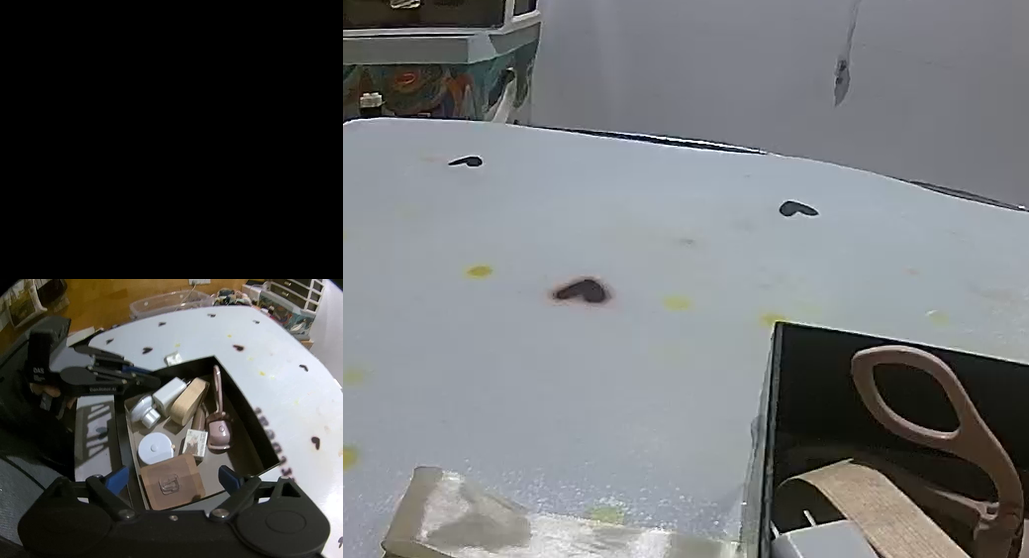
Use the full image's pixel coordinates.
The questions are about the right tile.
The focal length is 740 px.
Which has the larger depth value, point (691,486) or point (765,198)? Point (765,198)
Tell me how far into the scene point (595,84) sits, measured from the camera. [mm] About 1351 millimeters
Which sits further from the lens, point (740,179) or point (518,416)? Point (740,179)
If I'm looking through this camera, how far away is point (446,59)? [mm] About 1057 millimeters
Depth to point (852,470), please. [mm] About 219 millimeters
How far is it from point (765,198) over to point (518,416)? [mm] About 305 millimeters
If you stretched a string from point (852,470) straight to point (740,179), how long would it be? [mm] About 379 millimeters
